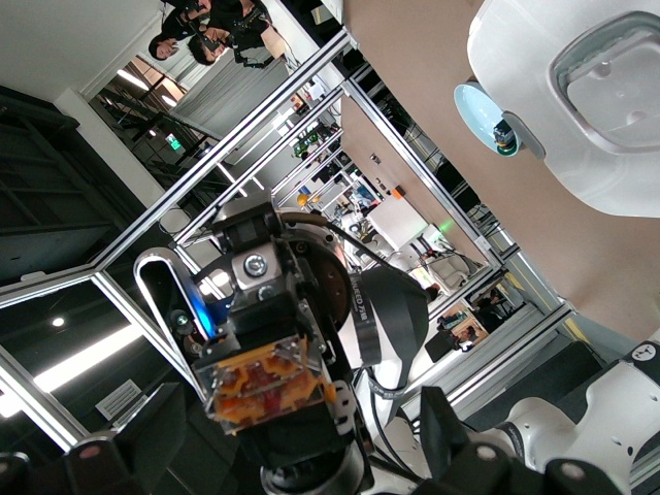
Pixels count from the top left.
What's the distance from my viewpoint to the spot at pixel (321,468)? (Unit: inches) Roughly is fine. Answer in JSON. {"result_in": 5}
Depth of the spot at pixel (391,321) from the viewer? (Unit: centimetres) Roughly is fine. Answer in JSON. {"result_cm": 41}
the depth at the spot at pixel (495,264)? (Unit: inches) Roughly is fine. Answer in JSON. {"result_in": 80}
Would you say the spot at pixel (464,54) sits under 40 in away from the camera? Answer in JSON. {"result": true}
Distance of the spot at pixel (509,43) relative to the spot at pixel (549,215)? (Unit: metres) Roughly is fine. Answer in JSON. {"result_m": 0.71}
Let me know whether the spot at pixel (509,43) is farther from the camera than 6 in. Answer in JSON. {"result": true}
